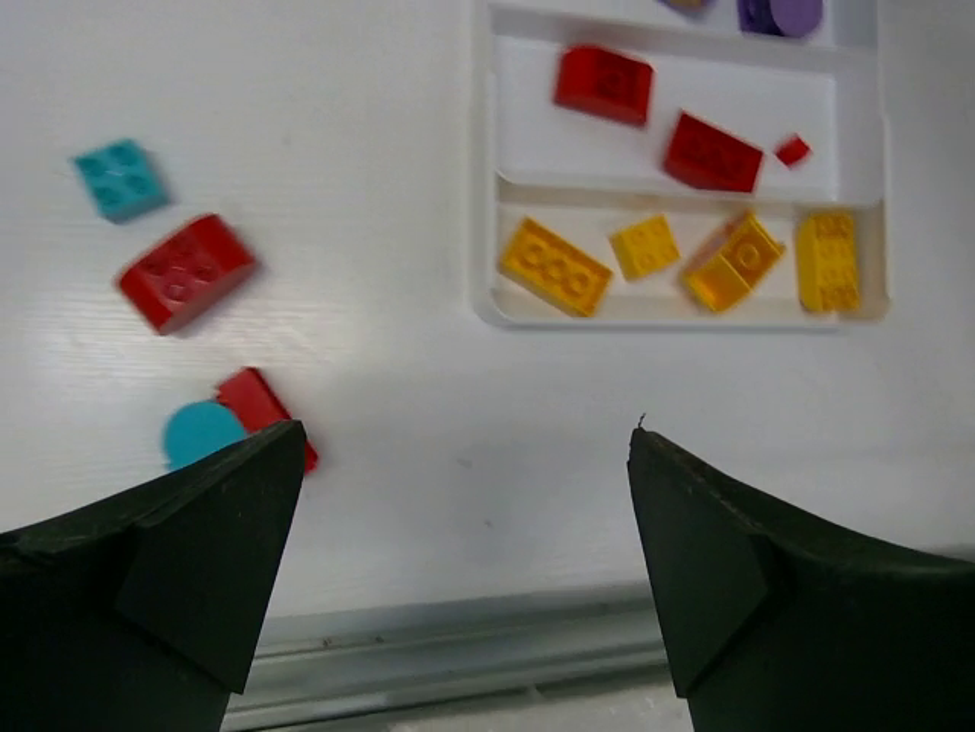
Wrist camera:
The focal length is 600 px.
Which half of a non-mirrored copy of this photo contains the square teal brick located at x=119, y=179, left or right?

Left

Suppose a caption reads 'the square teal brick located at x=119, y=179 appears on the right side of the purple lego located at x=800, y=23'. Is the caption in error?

Yes

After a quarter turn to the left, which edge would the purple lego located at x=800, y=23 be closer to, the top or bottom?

Top

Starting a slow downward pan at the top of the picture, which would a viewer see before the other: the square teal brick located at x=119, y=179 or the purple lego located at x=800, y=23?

The purple lego

